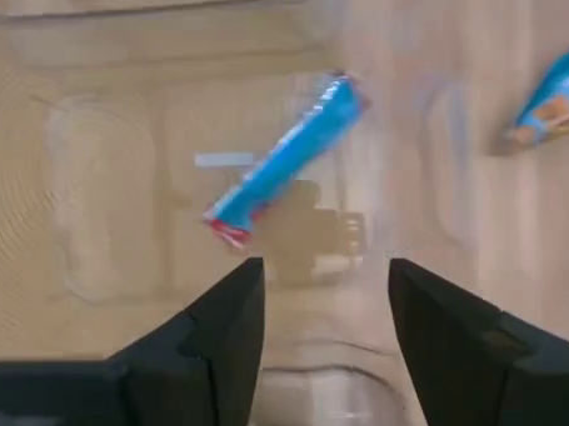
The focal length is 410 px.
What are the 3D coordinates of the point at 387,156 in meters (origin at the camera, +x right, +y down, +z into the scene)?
(0.070, -0.039, 0.277)

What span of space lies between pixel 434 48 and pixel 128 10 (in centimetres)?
21.1

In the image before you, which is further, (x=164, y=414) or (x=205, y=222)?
(x=205, y=222)

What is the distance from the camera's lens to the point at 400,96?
0.28 metres

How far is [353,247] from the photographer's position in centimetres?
27.9

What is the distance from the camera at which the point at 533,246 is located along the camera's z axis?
0.28 metres

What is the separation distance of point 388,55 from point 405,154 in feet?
0.22

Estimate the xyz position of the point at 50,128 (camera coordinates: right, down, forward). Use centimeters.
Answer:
(-16.3, -5.9, 27.8)

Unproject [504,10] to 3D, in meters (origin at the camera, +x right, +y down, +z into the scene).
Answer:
(0.150, -0.138, 0.273)

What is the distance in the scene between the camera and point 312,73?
0.899 feet

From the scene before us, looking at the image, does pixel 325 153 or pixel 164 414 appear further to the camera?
pixel 325 153

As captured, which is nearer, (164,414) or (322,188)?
(164,414)

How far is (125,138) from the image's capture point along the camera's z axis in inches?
10.88

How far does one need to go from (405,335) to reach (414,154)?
0.20 m

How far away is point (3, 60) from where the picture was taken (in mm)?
277

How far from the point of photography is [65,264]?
0.28m

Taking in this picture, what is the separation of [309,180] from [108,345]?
7.19 inches

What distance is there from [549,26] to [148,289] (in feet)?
1.08

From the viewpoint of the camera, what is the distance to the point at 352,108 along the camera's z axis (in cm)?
25.0

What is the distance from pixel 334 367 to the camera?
28.2 centimetres

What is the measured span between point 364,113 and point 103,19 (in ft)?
0.63
